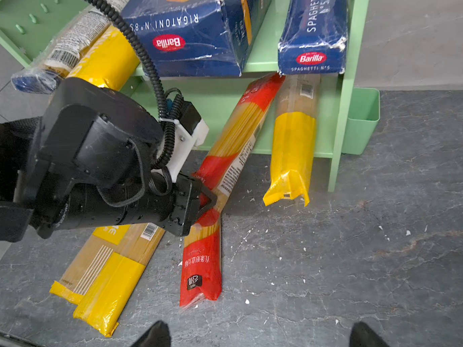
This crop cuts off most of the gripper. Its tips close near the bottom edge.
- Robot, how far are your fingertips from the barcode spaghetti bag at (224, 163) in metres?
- About 0.29 m
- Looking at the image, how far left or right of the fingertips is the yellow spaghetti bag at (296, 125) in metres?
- Right: 0.05 m
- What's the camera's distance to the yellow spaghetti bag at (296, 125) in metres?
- About 0.37 m
